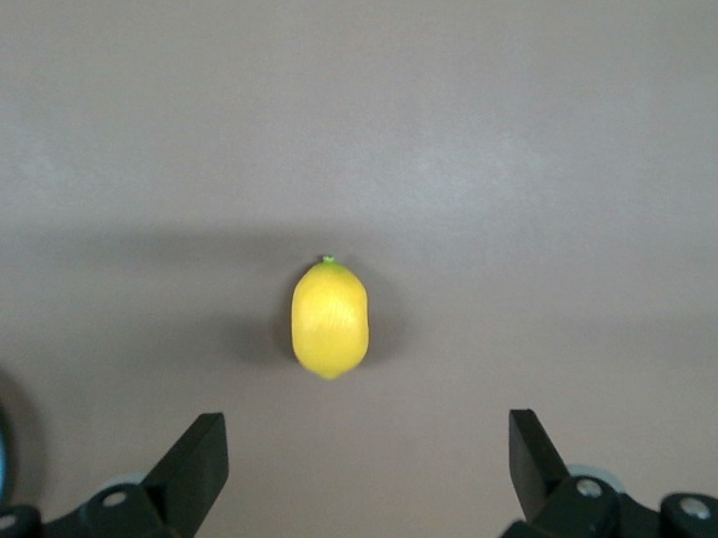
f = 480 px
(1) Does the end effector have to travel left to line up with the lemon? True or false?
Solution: True
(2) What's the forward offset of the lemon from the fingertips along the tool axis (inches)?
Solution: 7.5 inches
